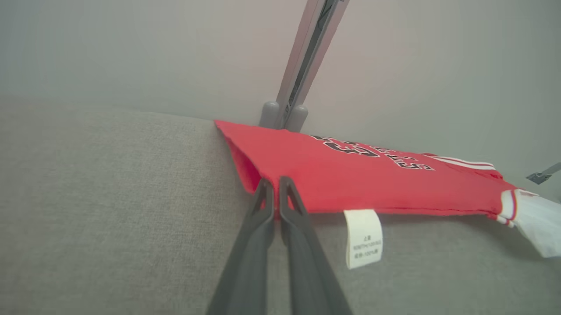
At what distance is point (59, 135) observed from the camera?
19.2cm

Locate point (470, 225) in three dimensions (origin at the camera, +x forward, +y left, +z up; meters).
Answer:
(0.261, -0.237, -0.090)

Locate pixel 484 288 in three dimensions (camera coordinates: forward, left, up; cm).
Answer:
(20.3, -20.2, -13.4)

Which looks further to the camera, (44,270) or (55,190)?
(55,190)

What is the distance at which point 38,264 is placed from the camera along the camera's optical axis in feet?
0.406

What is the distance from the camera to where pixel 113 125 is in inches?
8.63

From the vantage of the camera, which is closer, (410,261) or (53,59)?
(410,261)

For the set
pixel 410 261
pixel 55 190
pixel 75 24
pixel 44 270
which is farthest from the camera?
pixel 75 24

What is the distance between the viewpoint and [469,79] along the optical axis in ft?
1.583

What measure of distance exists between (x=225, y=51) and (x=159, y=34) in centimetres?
11.9

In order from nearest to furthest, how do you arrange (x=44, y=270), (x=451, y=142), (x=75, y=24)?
(x=44, y=270) < (x=75, y=24) < (x=451, y=142)

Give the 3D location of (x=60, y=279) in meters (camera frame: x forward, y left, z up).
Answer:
(0.123, 0.131, -0.076)

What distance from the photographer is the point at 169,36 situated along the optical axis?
39.3 cm

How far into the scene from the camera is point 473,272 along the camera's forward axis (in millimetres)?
212

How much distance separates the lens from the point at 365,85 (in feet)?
1.632

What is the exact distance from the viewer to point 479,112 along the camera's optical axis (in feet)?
1.821

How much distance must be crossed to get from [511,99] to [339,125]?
17.21 inches

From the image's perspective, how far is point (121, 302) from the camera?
0.407ft

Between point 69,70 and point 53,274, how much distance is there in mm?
496

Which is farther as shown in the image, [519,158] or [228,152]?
[519,158]

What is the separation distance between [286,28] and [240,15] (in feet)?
0.273

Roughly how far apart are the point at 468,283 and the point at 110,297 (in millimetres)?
296

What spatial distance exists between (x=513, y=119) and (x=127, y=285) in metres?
0.880
